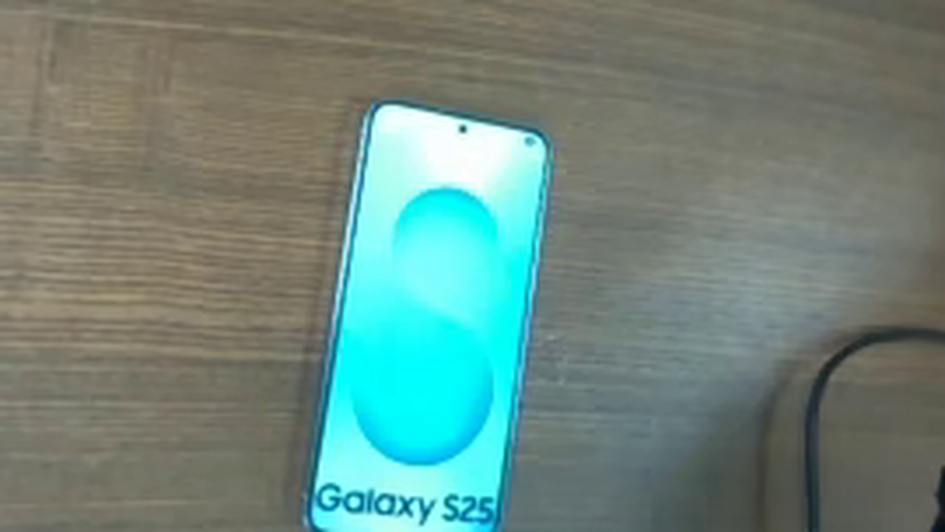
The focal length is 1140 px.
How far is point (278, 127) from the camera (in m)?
0.385
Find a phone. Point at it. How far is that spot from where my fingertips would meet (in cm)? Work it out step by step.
Where the fingertips would meet: pixel (418, 523), depth ≈ 9.5 cm
Phone: pixel (453, 169), depth ≈ 39.8 cm
Forward = object depth - fingertip depth = 39.8 - 9.5 = 30.3 cm
Right of the fingertips ≈ 0.9 cm
Down from the fingertips ≈ -1.7 cm
Total distance = √(forward² + right² + down²) = √(30.3² + 0.9² + (-1.7)²) = 30.4 cm
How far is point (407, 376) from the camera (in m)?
0.387
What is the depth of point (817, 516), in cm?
45.2
